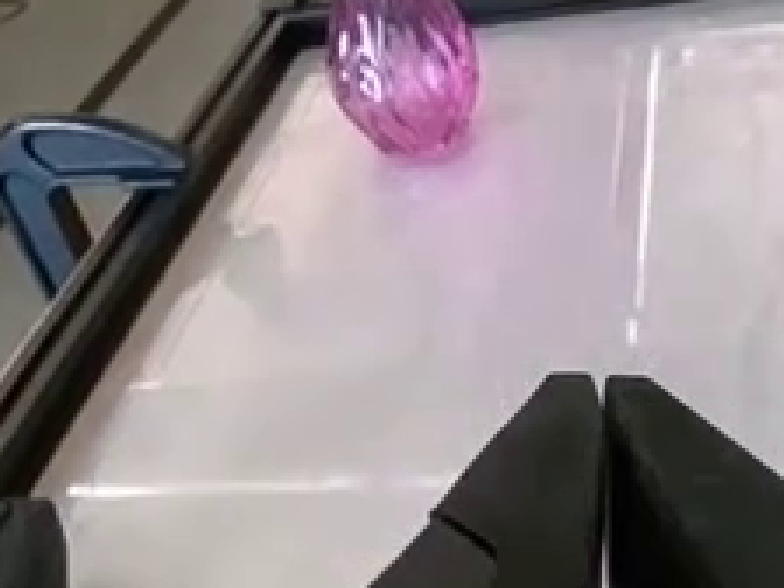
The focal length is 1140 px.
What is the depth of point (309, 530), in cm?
31.8
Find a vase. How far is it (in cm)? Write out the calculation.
Location: (400, 36)
Edges: (331, 19), (452, 4)
Span in the image = √((452 - 331)² + (19 - 4)²) = 122 px
Actual span ≈ 4.9 cm
Distance = focal length × actual span / span in the image = 1140 × 4.9 / 122 = 45.8 cm
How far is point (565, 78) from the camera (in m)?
0.499
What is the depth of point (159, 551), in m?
0.323
